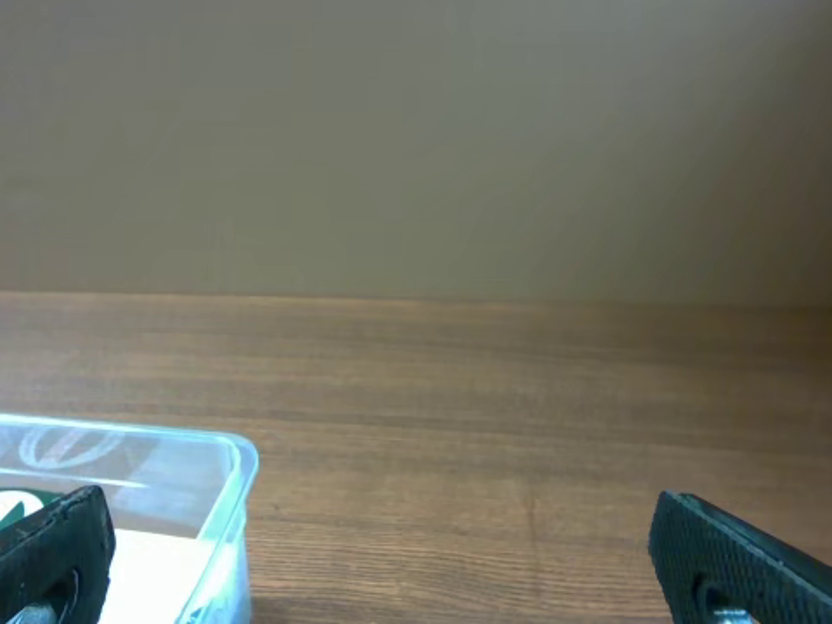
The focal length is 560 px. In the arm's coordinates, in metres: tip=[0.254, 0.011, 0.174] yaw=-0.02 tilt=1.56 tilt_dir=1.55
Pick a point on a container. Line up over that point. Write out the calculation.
Container: at (172, 475)
Going straight down, the gripper lands: below the image
Gap right in the image ≈ -0.107 m
Gap up in the image ≈ 0.136 m
Image right, in the arm's axes = (cos(yaw), sin(yaw)) = (cos(-0.02), sin(-0.02)) = (1.000, -0.020)
Image up, in the arm's axes = (-sin(yaw), cos(yaw)) = (0.020, 1.000)
Move = gap right × image right + gap up × image up = -0.107 × (1.000, -0.020) + 0.136 × (0.020, 1.000) = (-0.104, 0.138) m
Target = tip + move = (0.254, 0.011) + (-0.104, 0.138) = (0.150, 0.149) m
Length of the move = √((-0.104)² + 0.138²) = 0.173 m
Already lined up (within 0.02 m)? 0.173 ≥ 0.02, so no
